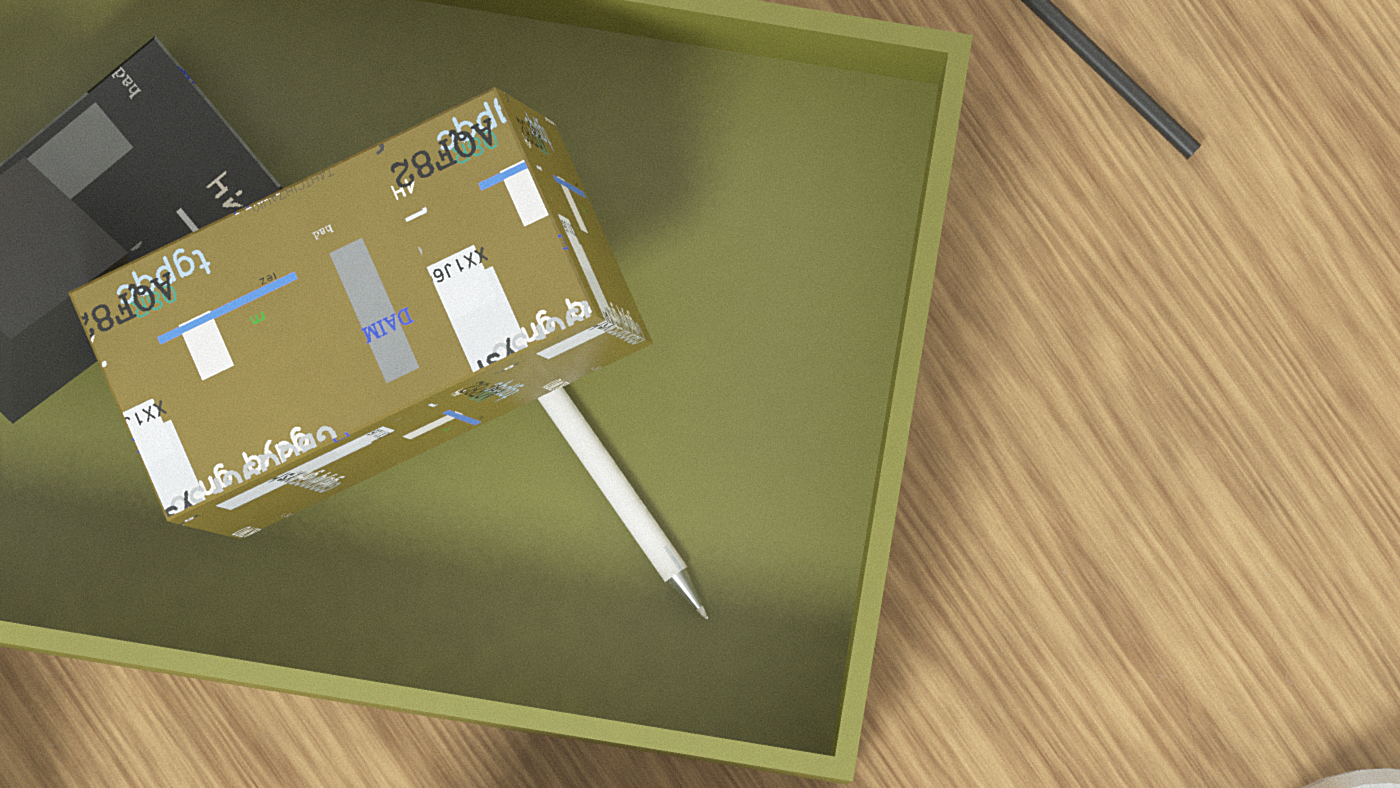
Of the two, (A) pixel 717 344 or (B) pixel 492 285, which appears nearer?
(B) pixel 492 285

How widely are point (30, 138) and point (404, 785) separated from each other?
0.20 meters

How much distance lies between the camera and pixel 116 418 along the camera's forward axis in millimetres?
1805

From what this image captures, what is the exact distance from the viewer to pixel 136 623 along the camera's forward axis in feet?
5.91

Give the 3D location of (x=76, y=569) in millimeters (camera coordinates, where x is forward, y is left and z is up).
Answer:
(1802, 171, -48)

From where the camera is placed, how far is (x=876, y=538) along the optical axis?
1730 millimetres

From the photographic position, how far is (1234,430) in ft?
5.93

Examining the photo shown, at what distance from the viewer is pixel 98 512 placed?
5.915 ft

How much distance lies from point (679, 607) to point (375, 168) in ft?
0.58

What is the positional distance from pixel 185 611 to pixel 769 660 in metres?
0.16

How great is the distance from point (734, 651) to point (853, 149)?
0.14 m

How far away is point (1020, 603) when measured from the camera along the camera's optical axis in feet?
5.92

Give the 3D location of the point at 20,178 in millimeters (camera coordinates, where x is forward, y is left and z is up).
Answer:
(1743, 180, 57)

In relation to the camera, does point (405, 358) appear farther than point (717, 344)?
No

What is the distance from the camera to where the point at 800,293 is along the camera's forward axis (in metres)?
1.81

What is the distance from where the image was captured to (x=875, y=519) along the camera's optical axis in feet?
5.68
